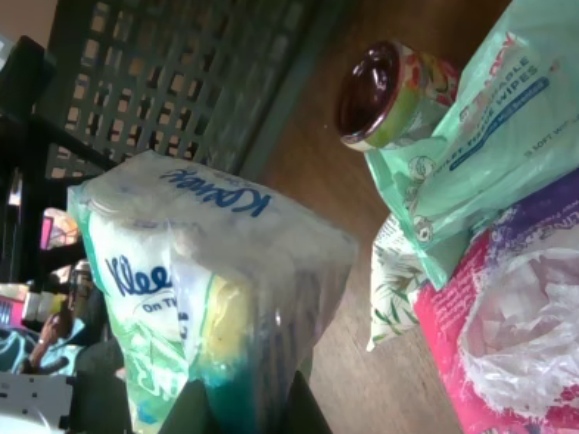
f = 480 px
* **nearer to lens (the spot at pixel x=89, y=430 / the spot at pixel x=563, y=8):** spot at pixel x=563, y=8
* **depth to the spot at pixel x=236, y=331 (cm):** 7.6
* **the spot at pixel x=249, y=24 depth from viewpoint (cm):** 49.7
* **nearer of the spot at pixel x=429, y=418 and the spot at pixel x=567, y=331:** spot at pixel x=567, y=331
